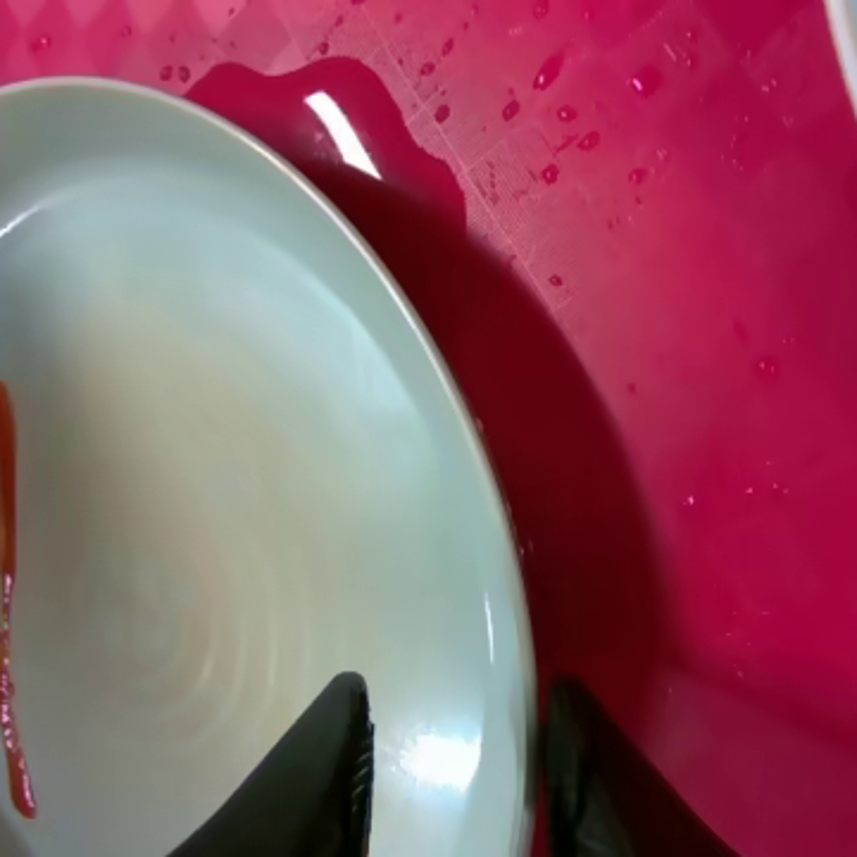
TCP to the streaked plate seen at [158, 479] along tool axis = 0.055 m
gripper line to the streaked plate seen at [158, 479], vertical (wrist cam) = up by 0.002 m
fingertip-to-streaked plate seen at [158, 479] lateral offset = left by 0.056 m
